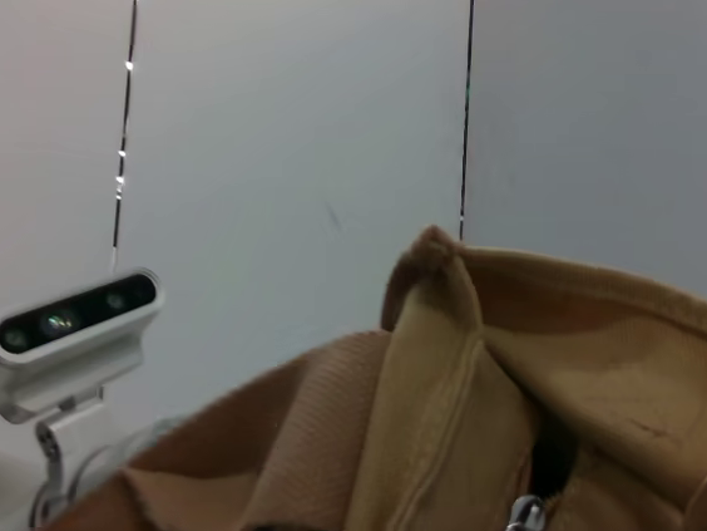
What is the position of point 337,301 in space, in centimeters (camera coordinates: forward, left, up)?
(88.5, 1.8, -4.3)

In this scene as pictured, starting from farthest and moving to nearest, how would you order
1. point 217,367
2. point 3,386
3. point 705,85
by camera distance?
point 217,367 > point 705,85 > point 3,386

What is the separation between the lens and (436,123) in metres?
0.932

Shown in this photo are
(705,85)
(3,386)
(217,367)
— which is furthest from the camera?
(217,367)

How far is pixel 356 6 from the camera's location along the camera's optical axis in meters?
0.897

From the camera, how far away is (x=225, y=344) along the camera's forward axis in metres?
0.835

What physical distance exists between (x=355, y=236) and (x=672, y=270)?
0.355 meters

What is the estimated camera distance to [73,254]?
78.0 cm

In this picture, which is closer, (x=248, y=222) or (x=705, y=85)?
(x=705, y=85)

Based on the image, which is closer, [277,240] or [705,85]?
[705,85]

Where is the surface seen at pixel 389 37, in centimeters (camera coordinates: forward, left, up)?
(91.2, -4.3, 27.3)

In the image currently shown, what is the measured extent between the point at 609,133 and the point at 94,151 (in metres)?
0.521

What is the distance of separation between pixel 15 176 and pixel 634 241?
23.84 inches

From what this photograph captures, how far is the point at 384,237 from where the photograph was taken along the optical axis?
2.975 feet

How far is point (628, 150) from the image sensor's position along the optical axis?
2.415 feet

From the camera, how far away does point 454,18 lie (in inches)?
37.14

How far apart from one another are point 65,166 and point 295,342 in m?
0.305

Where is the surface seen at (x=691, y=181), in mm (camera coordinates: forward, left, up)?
(678, -301, 75)

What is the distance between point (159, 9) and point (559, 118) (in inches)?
17.34

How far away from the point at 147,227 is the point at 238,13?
0.258 m

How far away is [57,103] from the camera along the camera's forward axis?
77.6cm

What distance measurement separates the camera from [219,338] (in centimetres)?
83.4

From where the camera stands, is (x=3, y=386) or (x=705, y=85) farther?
(x=705, y=85)
